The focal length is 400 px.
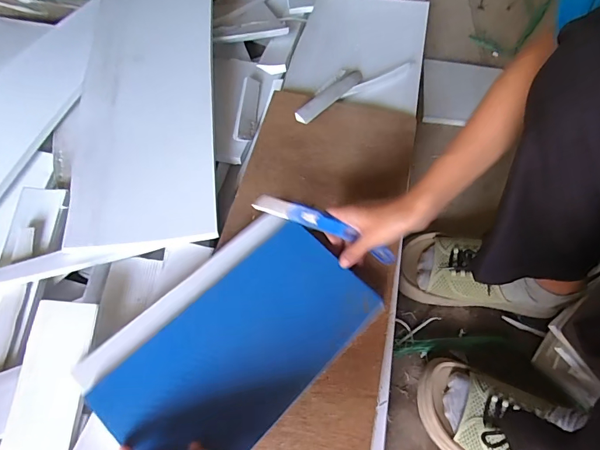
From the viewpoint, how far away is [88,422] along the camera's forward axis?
42.6 centimetres

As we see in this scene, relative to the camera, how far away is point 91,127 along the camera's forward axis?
0.599 m

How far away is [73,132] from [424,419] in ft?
2.045

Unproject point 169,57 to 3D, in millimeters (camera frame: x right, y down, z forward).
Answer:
(-193, -251, 615)

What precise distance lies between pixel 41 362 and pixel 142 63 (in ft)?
1.406

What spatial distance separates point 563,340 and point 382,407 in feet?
0.750

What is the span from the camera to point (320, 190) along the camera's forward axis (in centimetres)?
55.3

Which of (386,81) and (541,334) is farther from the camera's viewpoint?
(386,81)

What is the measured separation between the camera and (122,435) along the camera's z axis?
0.390 m

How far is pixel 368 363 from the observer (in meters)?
0.451

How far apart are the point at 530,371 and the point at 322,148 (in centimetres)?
41.6

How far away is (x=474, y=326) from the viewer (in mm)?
551

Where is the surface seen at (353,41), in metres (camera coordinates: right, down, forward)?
(0.097, -0.328, 0.713)

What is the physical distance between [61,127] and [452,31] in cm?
76.1

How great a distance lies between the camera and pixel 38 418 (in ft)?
1.424

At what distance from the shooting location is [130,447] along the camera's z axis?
1.268 feet

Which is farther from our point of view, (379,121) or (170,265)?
(379,121)

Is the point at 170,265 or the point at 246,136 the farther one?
the point at 246,136

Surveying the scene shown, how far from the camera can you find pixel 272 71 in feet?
2.275

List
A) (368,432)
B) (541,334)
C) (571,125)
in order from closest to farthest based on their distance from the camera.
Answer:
(571,125), (368,432), (541,334)

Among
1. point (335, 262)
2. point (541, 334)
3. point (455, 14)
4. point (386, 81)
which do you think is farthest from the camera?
point (455, 14)

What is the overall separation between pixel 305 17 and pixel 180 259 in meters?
0.574

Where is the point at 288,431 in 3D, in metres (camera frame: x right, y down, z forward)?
(-0.011, 0.214, 0.420)
